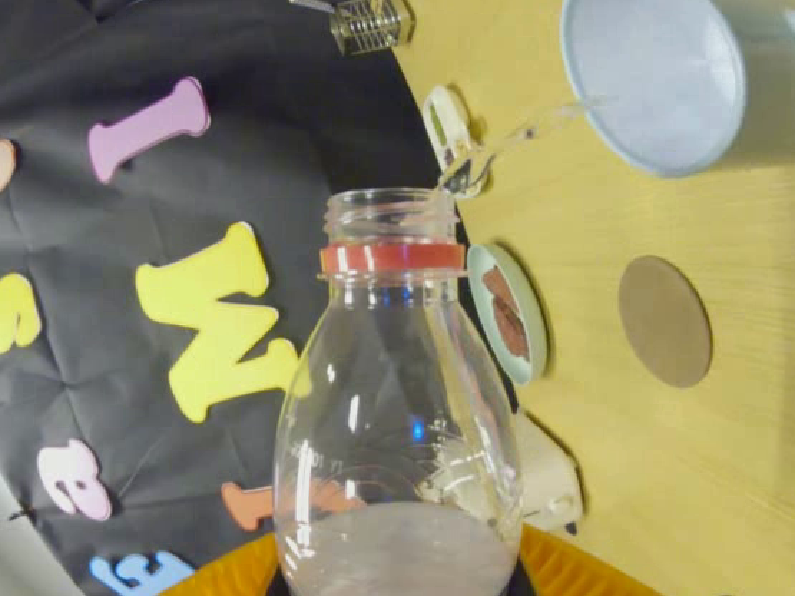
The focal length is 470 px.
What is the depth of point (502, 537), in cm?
9.4
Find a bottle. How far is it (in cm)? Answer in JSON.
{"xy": [394, 497], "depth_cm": 8.8}
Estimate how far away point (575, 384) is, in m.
0.47
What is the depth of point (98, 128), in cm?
77.2
